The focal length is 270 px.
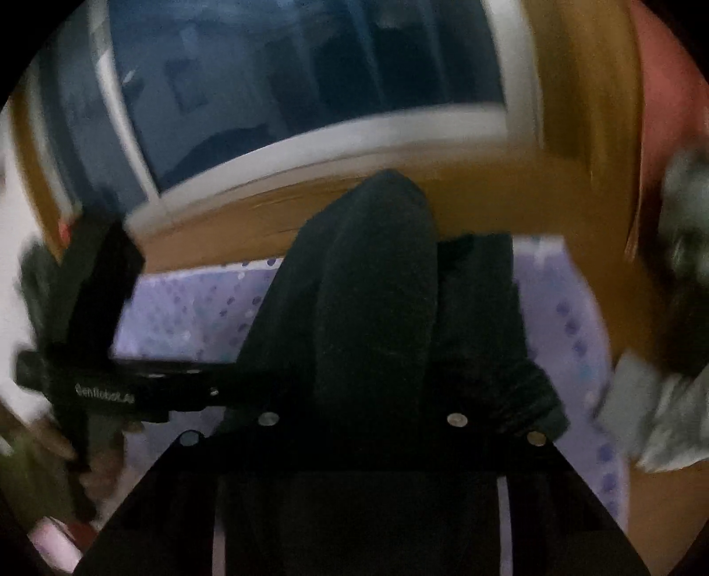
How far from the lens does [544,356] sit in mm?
153

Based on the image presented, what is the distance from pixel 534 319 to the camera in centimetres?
17.3

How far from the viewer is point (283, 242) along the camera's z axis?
0.316m

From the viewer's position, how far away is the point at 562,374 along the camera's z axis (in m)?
0.140

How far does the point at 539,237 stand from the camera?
0.728 feet

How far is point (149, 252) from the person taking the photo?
0.413 metres

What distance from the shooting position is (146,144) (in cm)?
36.6
